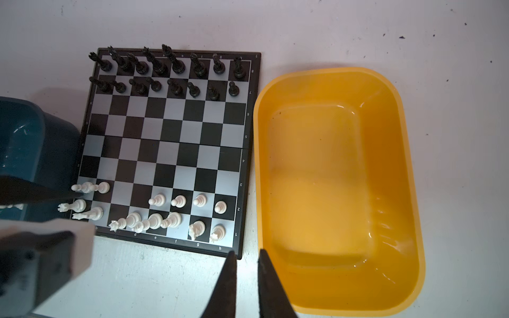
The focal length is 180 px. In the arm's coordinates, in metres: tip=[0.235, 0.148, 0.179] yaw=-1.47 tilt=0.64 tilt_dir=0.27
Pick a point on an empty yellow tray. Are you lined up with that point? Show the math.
Empty yellow tray: pixel (330, 165)
Going straight down, the gripper lands at: (257, 214)
Offset right in the picture ~ 0.107 m
Offset up in the picture ~ 0.065 m
Picture right, in the arm's axes = (cos(yaw), sin(yaw)) = (cos(-1.47), sin(-1.47)) = (0.101, -0.995)
Picture up, in the arm's axes = (-sin(yaw), cos(yaw)) = (0.995, 0.101)
Move = offset right * picture right + offset up * picture up = 0.107 * (0.101, -0.995) + 0.065 * (0.995, 0.101) = (0.075, -0.100) m
New position = tip + move = (0.235, 0.148) + (0.075, -0.100) = (0.310, 0.048) m
Length of the move = sqrt(0.075**2 + (-0.100)**2) = 0.125 m
Lined up (within 0.02 m)? 0.125 >= 0.02, so no
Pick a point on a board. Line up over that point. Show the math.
Board: pixel (171, 137)
Going straight down, the gripper lands at: (257, 214)
Offset right in the picture ~ -0.128 m
Offset up in the picture ~ 0.107 m
Picture right, in the arm's axes = (cos(yaw), sin(yaw)) = (cos(-1.47), sin(-1.47)) = (0.101, -0.995)
Picture up, in the arm's axes = (-sin(yaw), cos(yaw)) = (0.995, 0.101)
Move = offset right * picture right + offset up * picture up = -0.128 * (0.101, -0.995) + 0.107 * (0.995, 0.101) = (0.094, 0.138) m
New position = tip + move = (0.235, 0.148) + (0.094, 0.138) = (0.329, 0.286) m
Length of the move = sqrt(0.094**2 + 0.138**2) = 0.167 m
Already lined up (within 0.02 m)? 0.167 >= 0.02, so no
